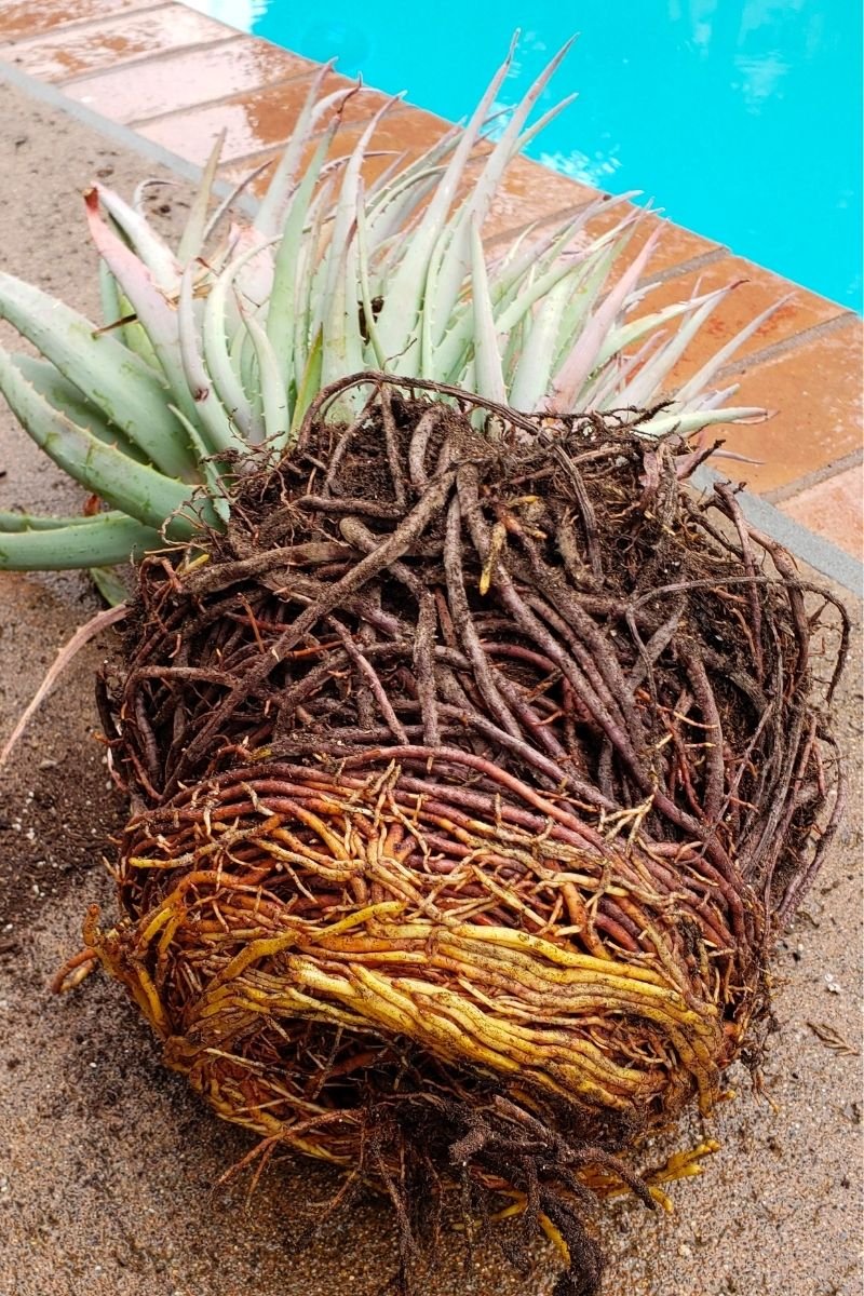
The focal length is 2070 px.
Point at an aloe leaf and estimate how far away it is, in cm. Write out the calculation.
Pixel: (430, 233)
Opposite edges: (383, 350), (511, 46)
Apparent size = √((511 - 383)² + (350 - 46)²) = 330 px
True size ≈ 17.2 cm
Distance = focal length · true size / apparent size = 2070 · 17.2 / 330 = 107.9 cm
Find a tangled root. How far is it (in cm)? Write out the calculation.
Pixel: (469, 797)
Opposite edges: (404, 1270), (514, 415)
Apparent size = √((514 - 404)² + (1270 - 415)²) = 862 px
True size ≈ 36.4 cm
Distance = focal length · true size / apparent size = 2070 · 36.4 / 862 = 87.4 cm
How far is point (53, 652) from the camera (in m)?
1.185
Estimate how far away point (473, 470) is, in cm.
91.5
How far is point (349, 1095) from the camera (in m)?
0.876
